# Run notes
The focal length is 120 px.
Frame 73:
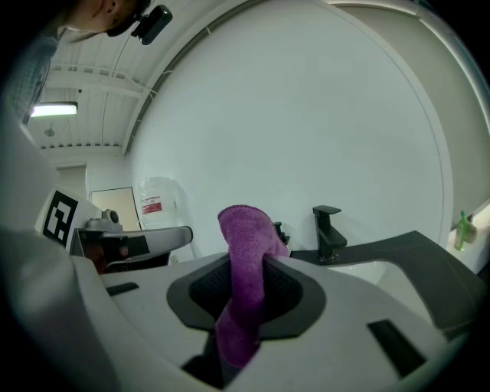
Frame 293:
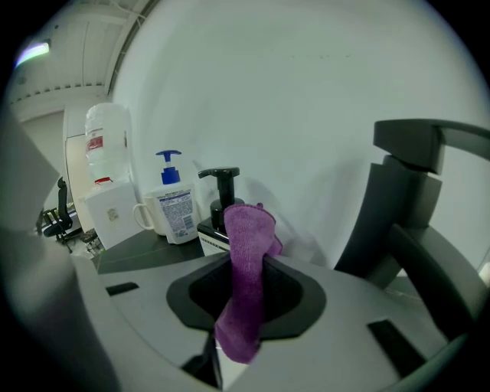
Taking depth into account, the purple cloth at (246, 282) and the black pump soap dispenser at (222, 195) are 9.5 cm apart.
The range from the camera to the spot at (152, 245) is 19.9 cm.
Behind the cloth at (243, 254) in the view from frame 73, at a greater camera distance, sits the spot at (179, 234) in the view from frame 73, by 4.1 cm.
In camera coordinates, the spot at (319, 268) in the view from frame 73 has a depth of 6.3 cm.
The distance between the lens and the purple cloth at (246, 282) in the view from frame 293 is 7.7 cm.
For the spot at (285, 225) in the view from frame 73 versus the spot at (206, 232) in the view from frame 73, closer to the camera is the spot at (285, 225) in the view from frame 73.
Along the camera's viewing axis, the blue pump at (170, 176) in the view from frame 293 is 17.1 cm out.
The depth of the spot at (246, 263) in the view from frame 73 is 8.0 cm.
